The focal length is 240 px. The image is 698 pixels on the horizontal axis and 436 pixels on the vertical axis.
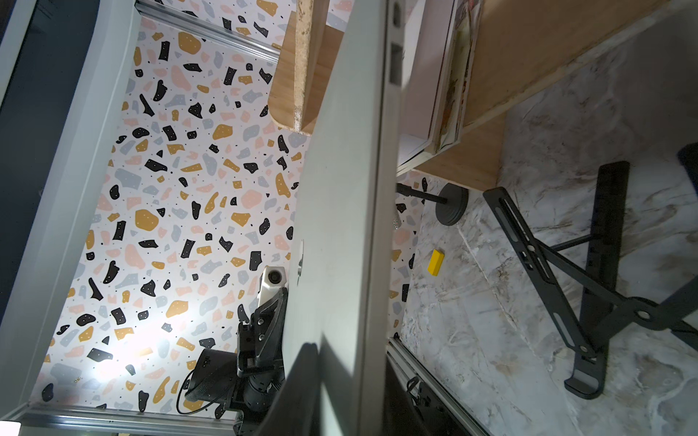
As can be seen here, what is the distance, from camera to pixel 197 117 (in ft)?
2.429

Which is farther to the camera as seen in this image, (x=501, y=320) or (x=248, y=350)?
(x=501, y=320)

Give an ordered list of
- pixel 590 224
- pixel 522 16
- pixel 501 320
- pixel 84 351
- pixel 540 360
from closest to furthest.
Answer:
1. pixel 522 16
2. pixel 590 224
3. pixel 540 360
4. pixel 501 320
5. pixel 84 351

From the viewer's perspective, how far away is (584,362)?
0.996ft

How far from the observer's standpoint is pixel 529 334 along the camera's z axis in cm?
38.2

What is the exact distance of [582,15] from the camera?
188 millimetres

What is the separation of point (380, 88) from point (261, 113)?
804 millimetres

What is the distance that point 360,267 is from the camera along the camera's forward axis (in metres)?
0.064

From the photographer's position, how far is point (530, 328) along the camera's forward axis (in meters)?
0.383

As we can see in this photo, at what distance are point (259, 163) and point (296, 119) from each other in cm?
41.9

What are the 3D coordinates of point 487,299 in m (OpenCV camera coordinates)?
(0.278, 0.151, 0.475)

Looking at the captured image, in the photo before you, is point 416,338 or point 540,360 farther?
point 416,338

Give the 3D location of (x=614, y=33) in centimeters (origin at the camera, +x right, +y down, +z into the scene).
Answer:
(18.0, -11.3, 16.3)

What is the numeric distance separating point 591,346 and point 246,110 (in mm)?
886

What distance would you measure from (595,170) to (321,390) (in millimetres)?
463

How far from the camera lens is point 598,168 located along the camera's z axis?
0.342 metres

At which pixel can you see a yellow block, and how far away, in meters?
[436, 261], 0.641 meters

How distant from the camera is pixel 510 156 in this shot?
0.498 m
